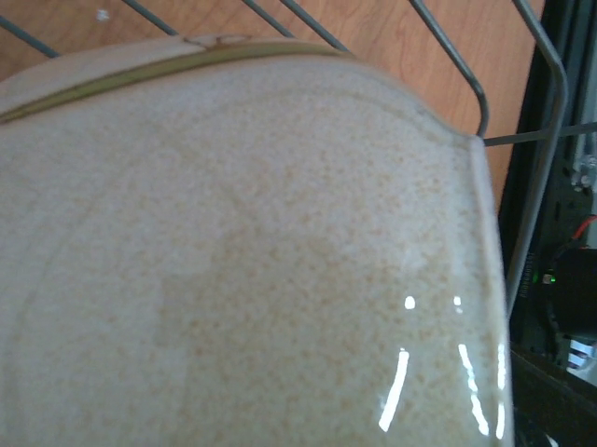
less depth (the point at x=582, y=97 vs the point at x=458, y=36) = point at x=458, y=36
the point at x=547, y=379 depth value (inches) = 2.6
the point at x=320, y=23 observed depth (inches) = 7.0
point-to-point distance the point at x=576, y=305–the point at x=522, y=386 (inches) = 8.5
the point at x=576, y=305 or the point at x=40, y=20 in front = point at x=40, y=20
